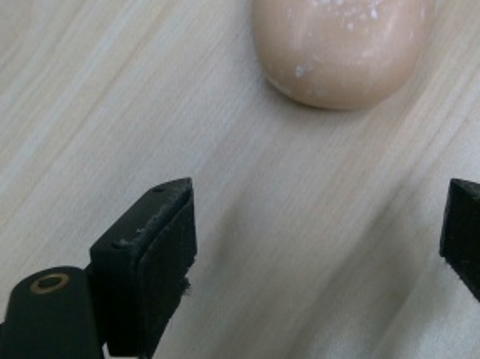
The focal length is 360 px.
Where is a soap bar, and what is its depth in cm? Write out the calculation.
Location: (340, 27)
Edge pixels: (255, 43), (423, 43)
Span in pixels = 423 - 255 = 168 px
Physical span ~ 5.1 cm
Depth = focal length * physical span / span in pixels = 360 * 5.1 / 168 = 10.9 cm
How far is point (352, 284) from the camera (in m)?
0.117
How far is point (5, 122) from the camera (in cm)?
12.9
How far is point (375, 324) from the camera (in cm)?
11.5
